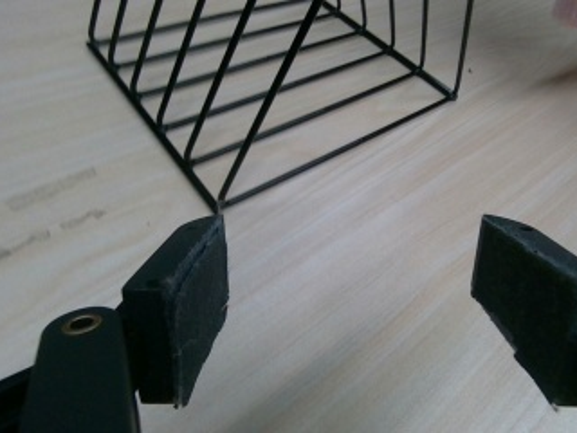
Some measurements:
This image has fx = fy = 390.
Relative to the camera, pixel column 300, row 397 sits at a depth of 0.15 metres.
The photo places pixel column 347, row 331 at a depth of 0.16 metres.
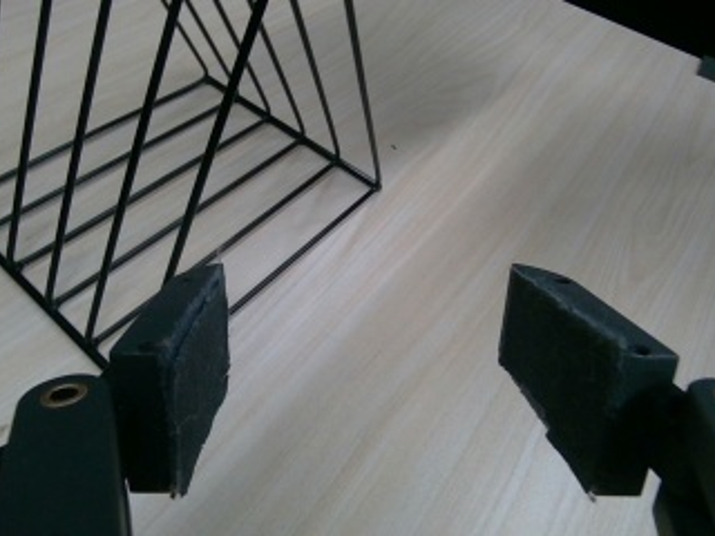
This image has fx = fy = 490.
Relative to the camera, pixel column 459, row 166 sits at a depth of 0.35 metres.
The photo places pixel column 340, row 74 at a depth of 0.39 metres.
